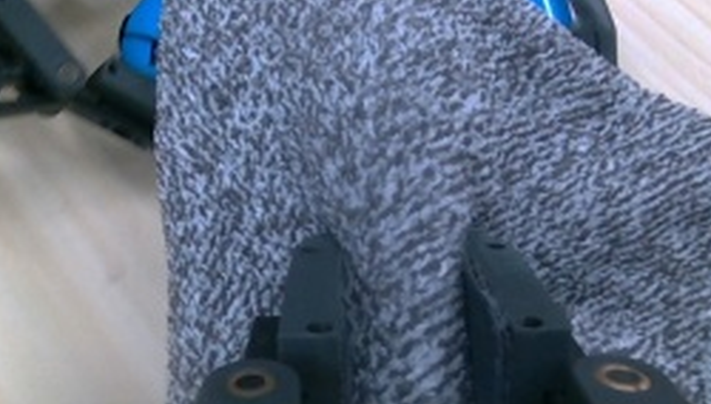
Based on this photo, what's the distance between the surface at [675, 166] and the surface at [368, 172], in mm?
49 millimeters

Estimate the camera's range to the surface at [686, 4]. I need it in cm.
24 centimeters

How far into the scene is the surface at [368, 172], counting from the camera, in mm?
93 millimeters

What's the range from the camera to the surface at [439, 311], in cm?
9 centimeters

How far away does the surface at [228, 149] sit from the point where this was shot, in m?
0.10 meters

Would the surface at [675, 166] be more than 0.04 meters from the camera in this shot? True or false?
True

